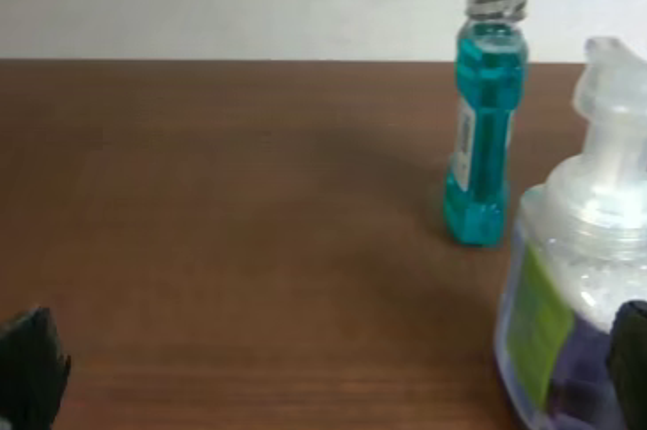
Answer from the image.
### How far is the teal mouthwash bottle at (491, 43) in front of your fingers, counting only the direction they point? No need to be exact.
Roughly 231 millimetres

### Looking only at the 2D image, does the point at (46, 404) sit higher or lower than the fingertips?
Lower

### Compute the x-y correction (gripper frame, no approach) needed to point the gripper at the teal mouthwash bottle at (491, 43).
82 millimetres to the right, then 22 millimetres down

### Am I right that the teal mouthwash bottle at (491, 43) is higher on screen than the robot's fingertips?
Yes

